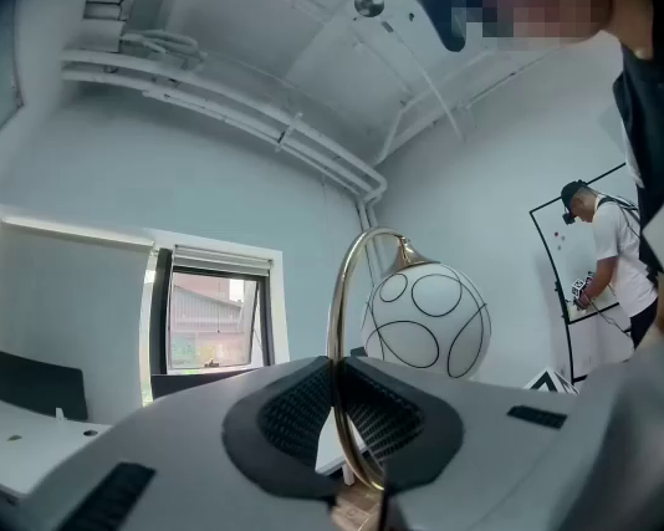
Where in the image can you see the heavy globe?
(424, 321)

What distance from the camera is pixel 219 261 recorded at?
117.4cm

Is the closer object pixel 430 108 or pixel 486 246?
pixel 486 246

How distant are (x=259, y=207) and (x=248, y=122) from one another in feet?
2.35

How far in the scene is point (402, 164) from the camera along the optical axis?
86.20 inches

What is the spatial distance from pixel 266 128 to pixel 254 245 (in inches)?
39.61

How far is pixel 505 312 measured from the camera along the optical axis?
128.4cm

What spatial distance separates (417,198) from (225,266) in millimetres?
2064

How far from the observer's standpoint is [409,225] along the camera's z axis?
2.04 m

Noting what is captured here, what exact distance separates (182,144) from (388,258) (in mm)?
2244

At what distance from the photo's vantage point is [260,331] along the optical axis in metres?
1.31

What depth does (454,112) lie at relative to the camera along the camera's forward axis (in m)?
1.65

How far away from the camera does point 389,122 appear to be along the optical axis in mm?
2053

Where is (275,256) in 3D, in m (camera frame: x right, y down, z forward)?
(-0.424, -0.066, 1.374)

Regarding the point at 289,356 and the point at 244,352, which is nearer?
the point at 289,356

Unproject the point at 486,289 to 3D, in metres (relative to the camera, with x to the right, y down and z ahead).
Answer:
(1.419, 0.216, 1.428)

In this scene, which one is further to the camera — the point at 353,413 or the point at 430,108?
the point at 430,108

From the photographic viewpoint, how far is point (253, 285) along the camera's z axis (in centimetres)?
142.8
